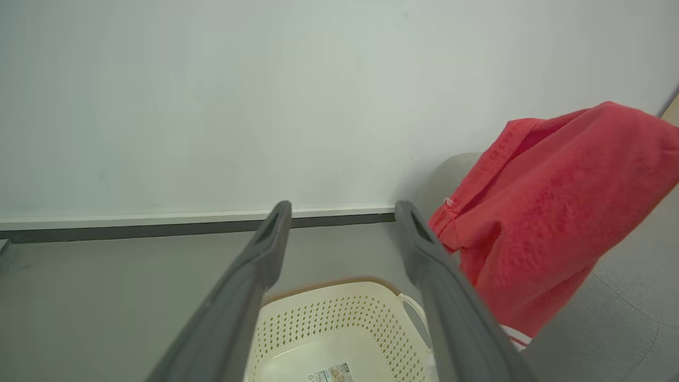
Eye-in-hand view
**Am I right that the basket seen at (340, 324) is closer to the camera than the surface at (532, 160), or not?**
No

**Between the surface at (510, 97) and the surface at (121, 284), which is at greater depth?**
The surface at (510, 97)

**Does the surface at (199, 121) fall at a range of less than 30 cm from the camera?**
No

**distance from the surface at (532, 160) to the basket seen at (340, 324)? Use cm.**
47.4 cm

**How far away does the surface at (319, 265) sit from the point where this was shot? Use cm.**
72.6 cm

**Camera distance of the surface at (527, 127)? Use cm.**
29.1 cm

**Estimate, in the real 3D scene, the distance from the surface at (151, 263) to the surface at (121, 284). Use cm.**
7.3 cm

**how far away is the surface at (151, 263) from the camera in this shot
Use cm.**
60.8 cm

